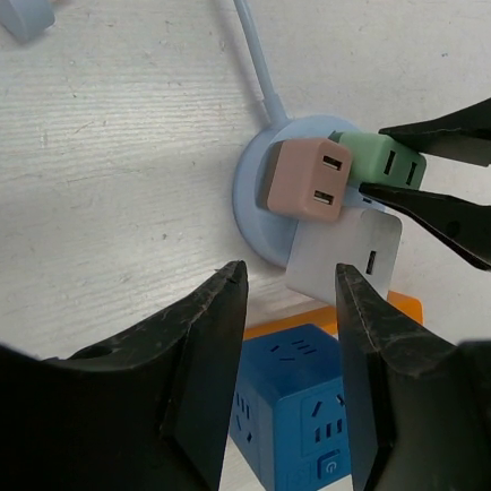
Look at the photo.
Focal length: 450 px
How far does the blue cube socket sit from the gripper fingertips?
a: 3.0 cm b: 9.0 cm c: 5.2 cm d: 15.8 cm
b
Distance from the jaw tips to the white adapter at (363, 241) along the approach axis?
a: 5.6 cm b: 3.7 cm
a
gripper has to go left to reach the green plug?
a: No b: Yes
a
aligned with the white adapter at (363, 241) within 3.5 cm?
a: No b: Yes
a
